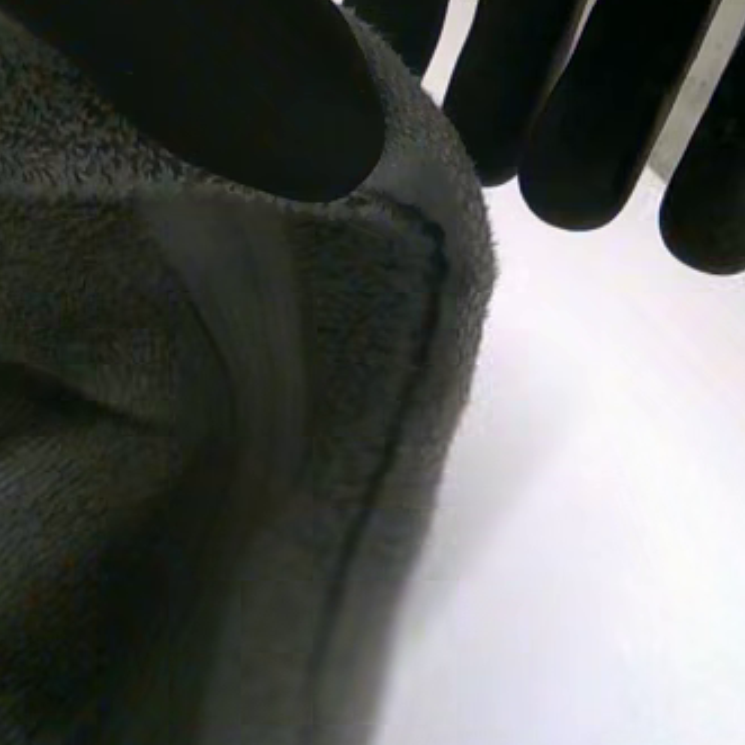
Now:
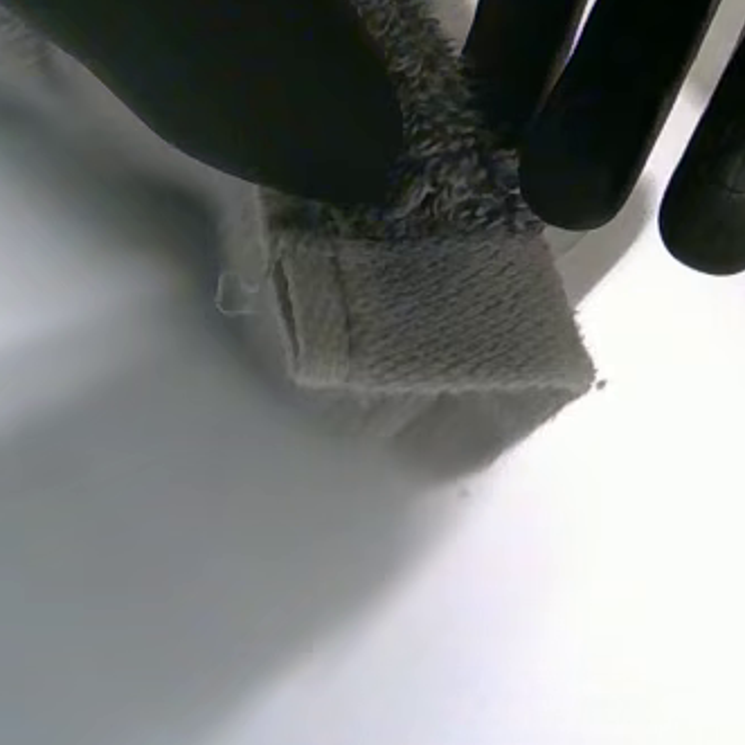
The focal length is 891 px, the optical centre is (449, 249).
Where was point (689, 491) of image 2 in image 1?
out of view
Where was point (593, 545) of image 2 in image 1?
out of view
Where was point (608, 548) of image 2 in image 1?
out of view
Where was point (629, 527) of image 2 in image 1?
out of view
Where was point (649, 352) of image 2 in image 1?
[668, 576]
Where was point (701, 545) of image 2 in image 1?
out of view
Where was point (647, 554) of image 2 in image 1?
out of view
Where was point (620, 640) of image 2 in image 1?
out of view
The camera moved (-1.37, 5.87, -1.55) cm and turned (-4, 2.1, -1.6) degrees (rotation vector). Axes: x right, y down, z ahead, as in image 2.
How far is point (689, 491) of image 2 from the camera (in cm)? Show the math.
Match in image 1: out of view, so can't triangulate
Estimated depth: about 30.9 cm
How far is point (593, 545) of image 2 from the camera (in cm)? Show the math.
Match in image 1: out of view, so can't triangulate
Estimated depth: about 25.6 cm
